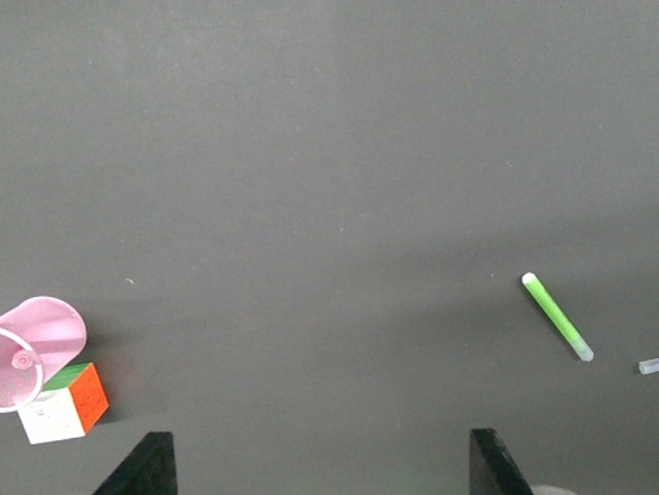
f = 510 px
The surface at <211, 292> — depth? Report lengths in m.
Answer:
0.566
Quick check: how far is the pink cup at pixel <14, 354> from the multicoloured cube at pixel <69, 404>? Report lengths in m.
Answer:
0.074
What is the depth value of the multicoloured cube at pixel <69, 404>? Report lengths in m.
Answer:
0.535
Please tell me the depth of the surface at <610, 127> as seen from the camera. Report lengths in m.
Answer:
0.514
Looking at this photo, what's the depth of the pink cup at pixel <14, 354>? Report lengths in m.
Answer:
0.522
